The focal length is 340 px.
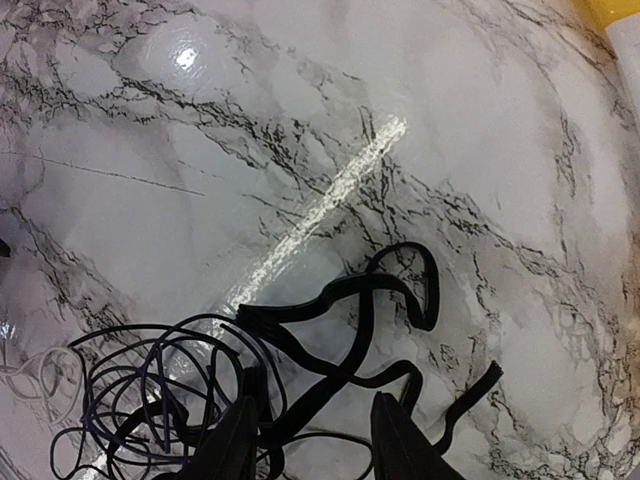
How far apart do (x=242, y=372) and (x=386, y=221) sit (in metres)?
0.093

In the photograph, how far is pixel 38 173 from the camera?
15.7cm

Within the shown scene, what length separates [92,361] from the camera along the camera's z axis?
0.154m

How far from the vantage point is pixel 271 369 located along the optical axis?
5.75 inches

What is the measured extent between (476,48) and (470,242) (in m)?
0.095

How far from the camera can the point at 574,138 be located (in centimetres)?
13.3

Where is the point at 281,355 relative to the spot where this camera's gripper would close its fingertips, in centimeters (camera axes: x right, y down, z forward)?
(-1.4, 0.0, 5.2)

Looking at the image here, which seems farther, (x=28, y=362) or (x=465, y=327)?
(x=28, y=362)

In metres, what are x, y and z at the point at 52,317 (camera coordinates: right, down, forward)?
(-0.149, 0.046, 0.157)

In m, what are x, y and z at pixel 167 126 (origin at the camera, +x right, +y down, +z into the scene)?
(-0.069, -0.053, 0.150)

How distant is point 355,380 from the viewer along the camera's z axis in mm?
143

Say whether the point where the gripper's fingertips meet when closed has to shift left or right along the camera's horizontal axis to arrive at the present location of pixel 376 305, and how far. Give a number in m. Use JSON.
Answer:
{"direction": "right", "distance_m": 0.026}

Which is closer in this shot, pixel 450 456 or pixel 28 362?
pixel 450 456

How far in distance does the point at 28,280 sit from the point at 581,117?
32.3cm

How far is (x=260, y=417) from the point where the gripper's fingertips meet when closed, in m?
0.063

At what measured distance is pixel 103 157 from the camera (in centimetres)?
15.3

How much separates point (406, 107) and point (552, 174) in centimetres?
7.8

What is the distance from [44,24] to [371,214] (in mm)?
256

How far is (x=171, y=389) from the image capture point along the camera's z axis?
0.492 feet

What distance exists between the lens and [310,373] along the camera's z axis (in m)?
0.145

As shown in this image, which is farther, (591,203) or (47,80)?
(47,80)

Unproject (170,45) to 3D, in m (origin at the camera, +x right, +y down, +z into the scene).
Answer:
(-0.073, -0.100, 0.150)

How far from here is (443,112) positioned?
13.9 cm

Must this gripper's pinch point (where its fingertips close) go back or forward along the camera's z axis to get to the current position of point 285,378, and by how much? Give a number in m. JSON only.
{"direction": "forward", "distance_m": 0.052}

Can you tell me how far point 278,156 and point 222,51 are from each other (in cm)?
6.3
